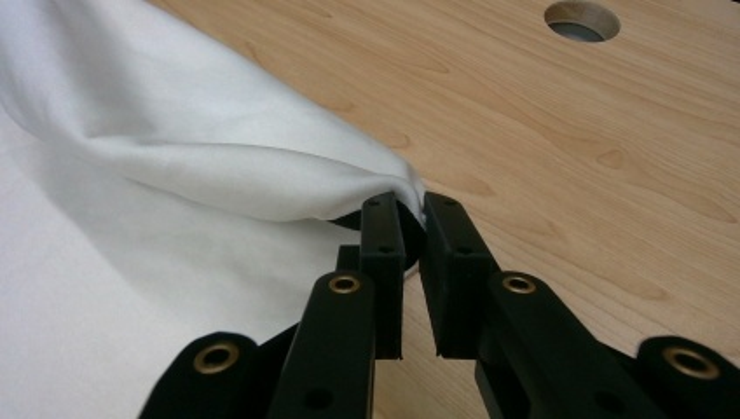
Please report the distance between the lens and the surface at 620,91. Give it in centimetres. Looking through the camera, the surface at 620,91 is about 22 centimetres away.
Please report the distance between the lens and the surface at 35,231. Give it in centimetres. Looking through the camera, the surface at 35,231 is about 18 centimetres away.
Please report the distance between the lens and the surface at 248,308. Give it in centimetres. Looking through the camera, the surface at 248,308 is about 15 centimetres away.
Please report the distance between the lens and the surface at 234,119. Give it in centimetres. Looking through the camera, the surface at 234,119 is about 18 centimetres away.
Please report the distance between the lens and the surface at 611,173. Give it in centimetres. Looking through the camera, the surface at 611,173 is about 19 centimetres away.
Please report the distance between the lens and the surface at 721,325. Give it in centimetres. Looking through the camera, the surface at 721,325 is about 15 centimetres away.
